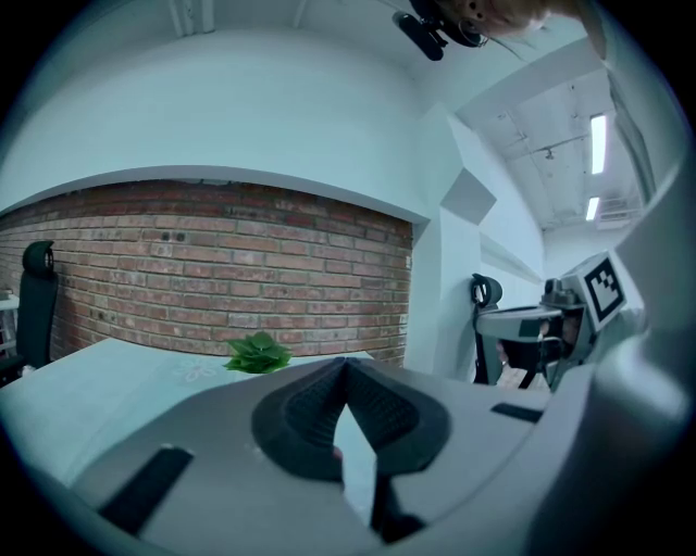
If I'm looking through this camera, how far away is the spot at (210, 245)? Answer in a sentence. The distance from the camera to the spot at (210, 245) is 48.9 centimetres.
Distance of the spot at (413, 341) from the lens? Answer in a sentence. In camera coordinates, the spot at (413, 341) has a depth of 78.1 centimetres.
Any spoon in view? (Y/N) N
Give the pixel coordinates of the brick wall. (216, 270)
